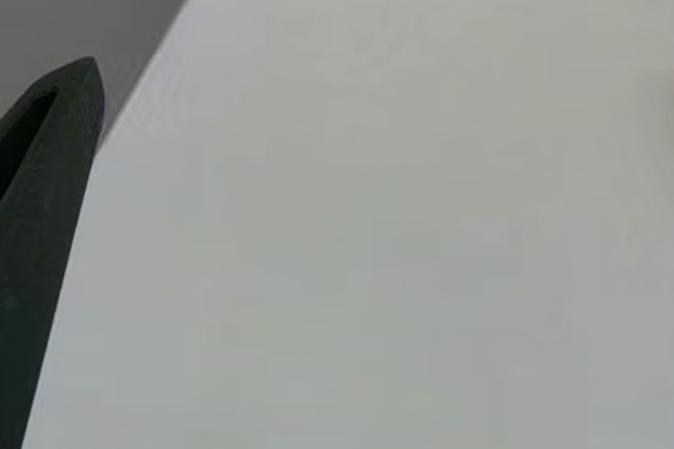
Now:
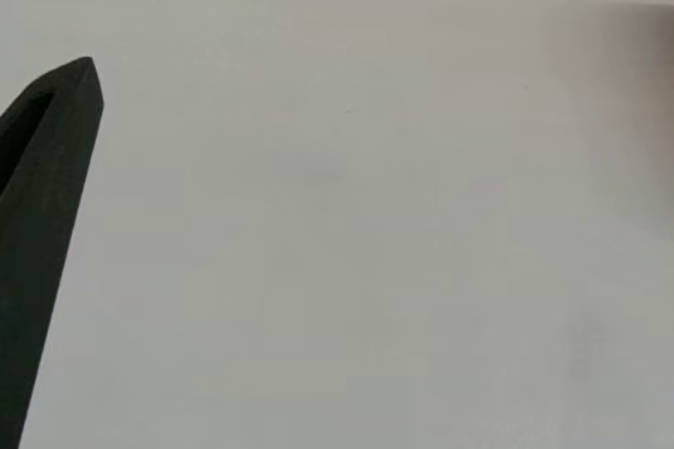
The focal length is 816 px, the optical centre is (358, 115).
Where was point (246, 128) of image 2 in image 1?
[369, 203]
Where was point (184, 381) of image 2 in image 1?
[323, 433]
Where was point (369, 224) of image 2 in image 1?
[480, 292]
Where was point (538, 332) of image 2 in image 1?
[633, 395]
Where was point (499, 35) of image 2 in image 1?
[599, 106]
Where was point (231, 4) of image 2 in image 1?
[353, 84]
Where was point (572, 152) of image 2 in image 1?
[668, 221]
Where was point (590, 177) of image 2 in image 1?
out of view
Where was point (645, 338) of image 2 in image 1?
out of view
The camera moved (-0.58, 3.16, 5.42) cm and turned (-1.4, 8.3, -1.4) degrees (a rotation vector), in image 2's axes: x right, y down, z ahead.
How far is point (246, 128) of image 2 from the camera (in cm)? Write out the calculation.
Match in image 1: (369, 203)
Lens distortion: small
Corrected for the turn = (369, 203) rotated by (1.4, -8.3, 1.4) degrees = (248, 182)
Disparity in y = 182 − 128 = 54 px
Pixels from centre = 182 − 115 = 67 px
Depth = (focal length × move down − pixels from centre × move ahead) / disparity = (816 × 3.16 − 67 × 5.42) / 54 = (2578.56 − 363.14) / 54 = 2215.42 / 54 = 41.0 cm
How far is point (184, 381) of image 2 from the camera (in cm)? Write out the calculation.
Match in image 1: (323, 433)
Lens distortion: small
Corrected for the turn = (323, 433) rotated by (1.4, -8.3, 1.4) degrees = (196, 413)
Disparity in y = 413 − 381 = 32 px
Pixels from centre = 413 − 115 = 298 px
Depth = (focal length × move down − pixels from centre × move ahead) / disparity = (816 × 3.16 − 298 × 5.42) / 32 = (2578.56 − 1615.16) / 32 = 963.4 / 32 = 30.1 cm
